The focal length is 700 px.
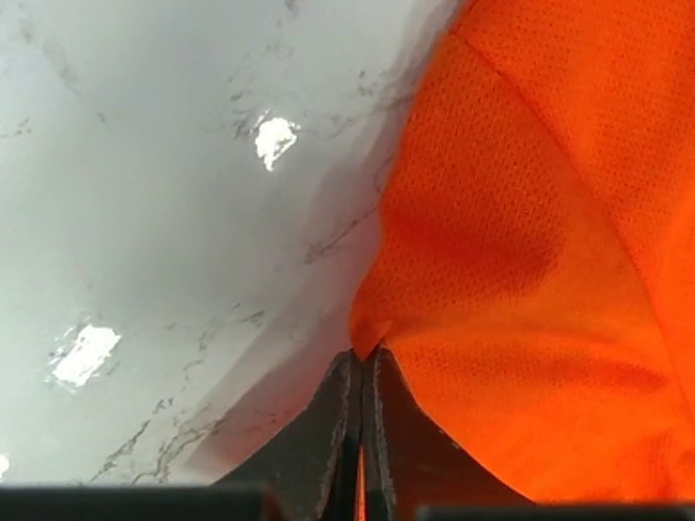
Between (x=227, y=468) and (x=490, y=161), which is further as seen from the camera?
(x=227, y=468)

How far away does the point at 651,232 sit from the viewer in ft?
0.52

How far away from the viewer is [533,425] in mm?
178

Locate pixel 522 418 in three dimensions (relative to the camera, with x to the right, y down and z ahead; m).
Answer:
(0.045, 0.040, 0.176)

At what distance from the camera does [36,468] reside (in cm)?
15.1

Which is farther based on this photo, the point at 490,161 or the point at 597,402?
the point at 597,402

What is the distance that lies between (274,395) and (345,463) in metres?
0.07

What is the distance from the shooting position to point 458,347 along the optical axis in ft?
0.52

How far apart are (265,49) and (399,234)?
0.04 metres

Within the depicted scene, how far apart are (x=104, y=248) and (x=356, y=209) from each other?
51 millimetres

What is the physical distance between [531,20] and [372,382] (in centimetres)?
7.4

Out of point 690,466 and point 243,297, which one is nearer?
point 243,297

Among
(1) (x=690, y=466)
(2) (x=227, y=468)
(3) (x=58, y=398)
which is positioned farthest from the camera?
(1) (x=690, y=466)

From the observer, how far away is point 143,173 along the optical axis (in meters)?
0.13

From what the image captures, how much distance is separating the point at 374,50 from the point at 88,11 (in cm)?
5.1

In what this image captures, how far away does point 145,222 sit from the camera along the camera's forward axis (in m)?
0.14

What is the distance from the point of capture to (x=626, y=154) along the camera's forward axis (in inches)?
5.80

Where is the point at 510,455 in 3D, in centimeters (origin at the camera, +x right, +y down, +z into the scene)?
(4.3, 5.2, 18.3)

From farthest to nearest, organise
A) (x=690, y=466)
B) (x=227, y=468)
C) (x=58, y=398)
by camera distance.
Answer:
(x=690, y=466), (x=227, y=468), (x=58, y=398)

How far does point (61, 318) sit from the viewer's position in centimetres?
13.8

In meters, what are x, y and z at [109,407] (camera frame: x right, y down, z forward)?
(-0.051, 0.032, 0.151)

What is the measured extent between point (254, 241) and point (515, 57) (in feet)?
0.21

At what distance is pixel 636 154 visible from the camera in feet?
0.49
